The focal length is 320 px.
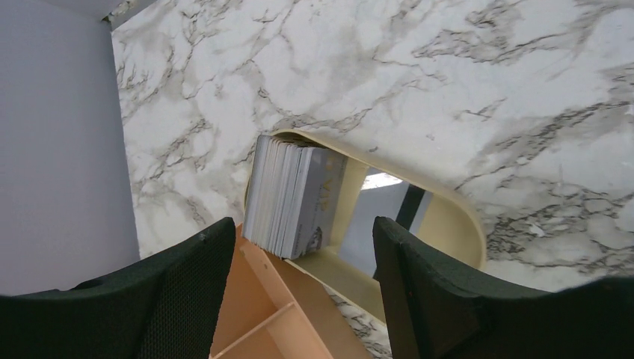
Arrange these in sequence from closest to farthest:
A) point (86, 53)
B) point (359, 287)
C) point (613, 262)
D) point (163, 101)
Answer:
point (613, 262) < point (359, 287) < point (163, 101) < point (86, 53)

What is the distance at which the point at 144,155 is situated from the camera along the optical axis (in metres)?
0.423

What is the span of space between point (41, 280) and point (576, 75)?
55.6 centimetres

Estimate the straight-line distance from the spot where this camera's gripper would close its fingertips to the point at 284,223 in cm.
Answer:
9.3

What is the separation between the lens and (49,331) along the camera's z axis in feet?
0.161

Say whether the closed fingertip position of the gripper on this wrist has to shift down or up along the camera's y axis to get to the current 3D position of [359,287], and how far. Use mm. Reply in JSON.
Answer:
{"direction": "down", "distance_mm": 64}

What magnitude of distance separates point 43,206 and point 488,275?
1.621 feet

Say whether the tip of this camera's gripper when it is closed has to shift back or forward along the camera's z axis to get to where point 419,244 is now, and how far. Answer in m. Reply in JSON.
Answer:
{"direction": "back", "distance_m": 0.044}

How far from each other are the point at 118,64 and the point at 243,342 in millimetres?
405

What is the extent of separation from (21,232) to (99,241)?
84 mm

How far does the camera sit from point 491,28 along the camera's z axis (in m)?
0.218

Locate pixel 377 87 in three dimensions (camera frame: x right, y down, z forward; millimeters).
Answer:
(46, -77, 260)

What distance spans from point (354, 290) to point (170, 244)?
0.867 ft

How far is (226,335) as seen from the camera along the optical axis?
0.262 meters

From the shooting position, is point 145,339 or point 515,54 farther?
point 515,54

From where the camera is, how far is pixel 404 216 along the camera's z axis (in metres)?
0.253

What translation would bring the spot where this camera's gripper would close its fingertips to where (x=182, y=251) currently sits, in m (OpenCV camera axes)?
(-0.035, 0.002, -0.051)

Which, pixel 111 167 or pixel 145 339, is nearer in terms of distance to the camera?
pixel 145 339

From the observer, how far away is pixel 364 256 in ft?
0.888

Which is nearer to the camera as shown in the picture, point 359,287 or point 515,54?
point 515,54

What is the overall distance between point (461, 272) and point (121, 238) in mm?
504

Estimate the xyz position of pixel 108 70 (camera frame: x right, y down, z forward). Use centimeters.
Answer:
(-31.4, -16.7, 47.4)

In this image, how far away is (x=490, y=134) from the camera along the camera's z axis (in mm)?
222

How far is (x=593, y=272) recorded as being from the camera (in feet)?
0.651

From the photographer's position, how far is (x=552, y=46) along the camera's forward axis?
0.202 m

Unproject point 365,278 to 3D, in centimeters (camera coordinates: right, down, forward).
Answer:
(3.8, 7.9, 26.9)

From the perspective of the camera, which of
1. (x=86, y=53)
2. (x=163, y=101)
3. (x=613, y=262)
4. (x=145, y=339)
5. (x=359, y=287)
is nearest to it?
(x=145, y=339)
